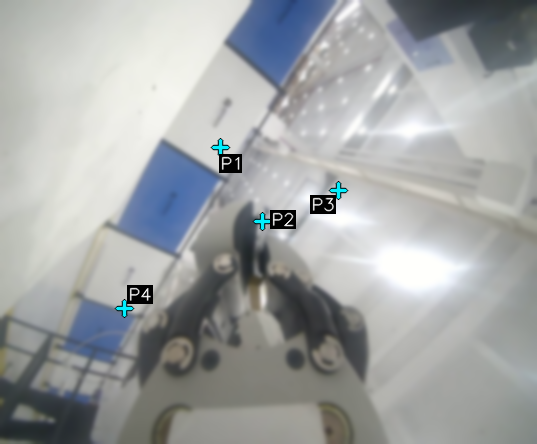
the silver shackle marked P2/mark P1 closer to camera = silver shackle marked P2
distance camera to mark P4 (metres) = 3.75
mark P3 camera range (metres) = 5.27
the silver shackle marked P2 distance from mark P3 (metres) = 5.60
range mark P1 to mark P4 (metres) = 3.54
